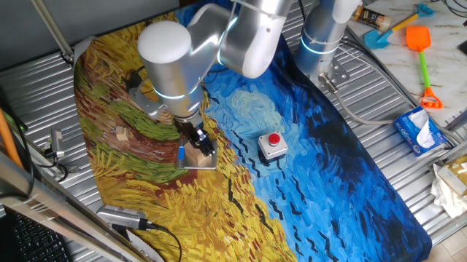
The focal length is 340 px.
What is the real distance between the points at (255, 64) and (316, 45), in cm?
50.4
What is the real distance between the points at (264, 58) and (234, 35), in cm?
7.1
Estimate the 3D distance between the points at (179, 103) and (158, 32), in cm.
18.2
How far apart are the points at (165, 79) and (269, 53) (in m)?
0.204
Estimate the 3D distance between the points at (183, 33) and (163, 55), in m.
0.050
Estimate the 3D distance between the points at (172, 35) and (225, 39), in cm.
11.4
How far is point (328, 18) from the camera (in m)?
0.956
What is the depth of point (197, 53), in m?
0.622
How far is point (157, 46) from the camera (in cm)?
55.8
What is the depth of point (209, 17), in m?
0.637
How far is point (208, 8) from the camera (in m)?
0.658
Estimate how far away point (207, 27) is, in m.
0.622
